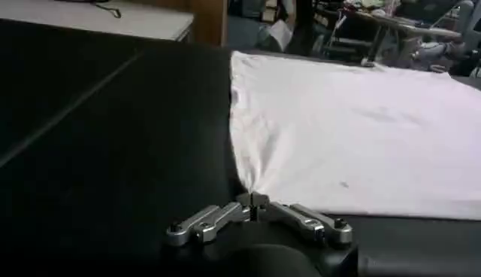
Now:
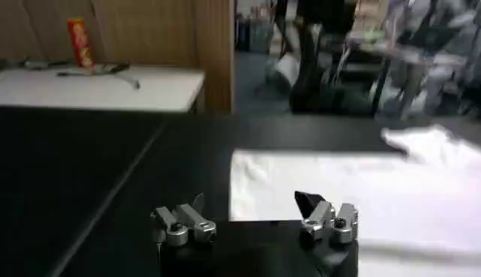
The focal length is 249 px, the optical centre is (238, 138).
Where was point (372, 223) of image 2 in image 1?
[369, 141]
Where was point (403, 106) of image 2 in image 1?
hidden
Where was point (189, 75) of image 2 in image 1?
[178, 13]
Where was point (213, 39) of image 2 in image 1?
out of view
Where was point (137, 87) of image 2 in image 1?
[118, 16]
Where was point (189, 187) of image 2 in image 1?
[174, 97]
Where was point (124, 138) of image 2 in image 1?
[102, 53]
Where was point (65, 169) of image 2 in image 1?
[31, 71]
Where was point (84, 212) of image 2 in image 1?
[52, 107]
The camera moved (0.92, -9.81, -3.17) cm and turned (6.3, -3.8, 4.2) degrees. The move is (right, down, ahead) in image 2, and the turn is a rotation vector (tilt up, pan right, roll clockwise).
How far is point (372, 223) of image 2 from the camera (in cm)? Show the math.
In image 1: (369, 141)
Lens distortion: small
Corrected for the turn = (369, 141) rotated by (-6.3, 3.8, -4.2) degrees = (393, 158)
Parallax in y = 158 - 223 = -65 px
Pixels from centre = 158 - 138 = 20 px
Depth = (focal length × move down - pixels from centre × move ahead) / parallax = (249 × (-9.81) - 20 × (-3.17)) / (-65) = (-2442.69 - (-63.4)) / (-65) = -2379.29 / (-65) = 36.6 cm
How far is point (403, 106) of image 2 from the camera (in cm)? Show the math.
In image 1: hidden, so can't triangulate
Estimated depth ≈ 179.4 cm
